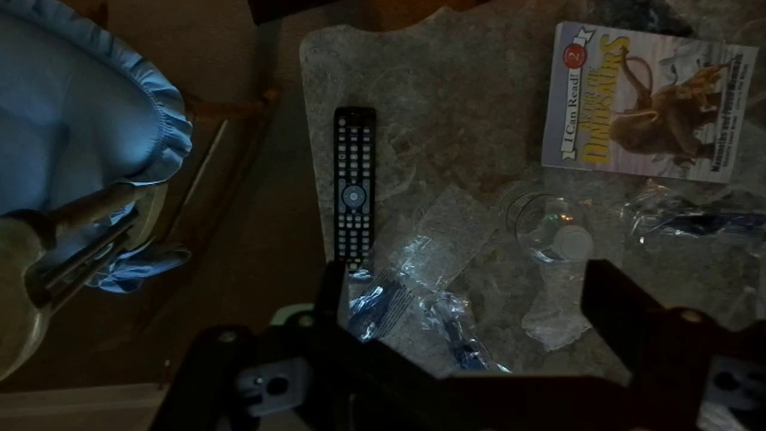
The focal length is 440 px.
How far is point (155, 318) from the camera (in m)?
1.193
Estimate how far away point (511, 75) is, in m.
0.511
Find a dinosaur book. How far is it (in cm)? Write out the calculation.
Pixel: (647, 97)
Edges: (549, 92), (742, 117)
Apparent size = √((742 - 549)² + (117 - 92)²) = 195 px
Real size ≈ 23.1 cm
Distance from the camera = focal length × real size / apparent size = 440 × 23.1 / 195 = 52.1 cm
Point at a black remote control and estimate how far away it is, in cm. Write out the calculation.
Pixel: (355, 118)
Edges: (352, 270), (355, 107)
Apparent size = √((355 - 352)² + (270 - 107)²) = 163 px
Real size ≈ 19.3 cm
Distance from the camera = focal length × real size / apparent size = 440 × 19.3 / 163 = 52.1 cm
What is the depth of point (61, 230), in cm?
51.9
